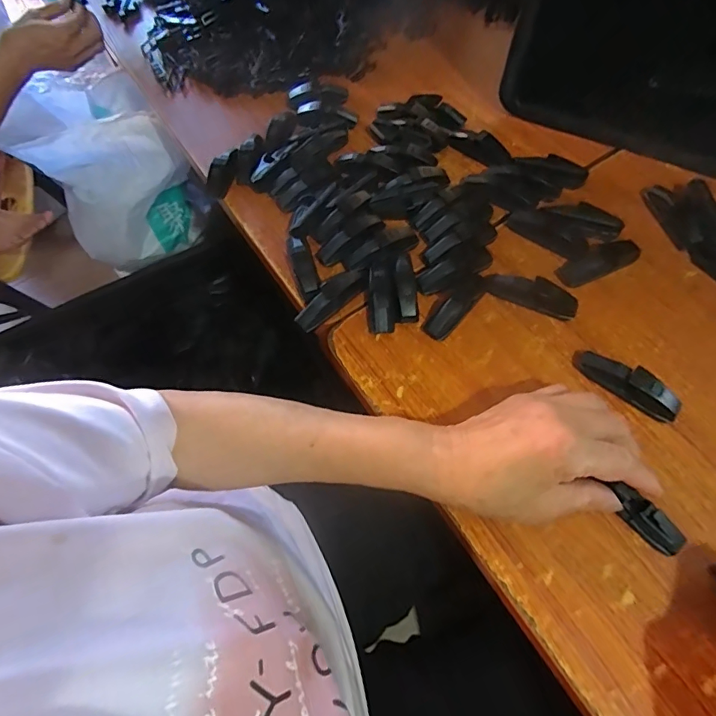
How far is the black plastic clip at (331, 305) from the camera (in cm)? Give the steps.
Endpoints: (299, 325), (367, 270)
Actual span ~ 7.7 cm
Apparent span = sqrt((367 - 299)**2 + (325 - 270)**2) = 87 px
Focal length ~ 470 px
Distance = focal length * actual span / apparent span = 470 * 7.7 / 87 = 41.6 cm
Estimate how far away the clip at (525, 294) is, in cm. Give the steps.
Endpoints: (485, 277), (577, 310)
Actual span ~ 8.4 cm
Apparent span = sqrt((577 - 485)**2 + (310 - 277)**2) = 98 px
Distance = focal length * actual span / apparent span = 470 * 8.4 / 98 = 40.3 cm
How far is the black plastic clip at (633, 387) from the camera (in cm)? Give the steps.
Endpoints: (576, 351), (679, 413)
Actual span ~ 9.2 cm
Apparent span = sqrt((679 - 576)**2 + (413 - 351)**2) = 120 px
Distance = focal length * actual span / apparent span = 470 * 9.2 / 120 = 36.0 cm
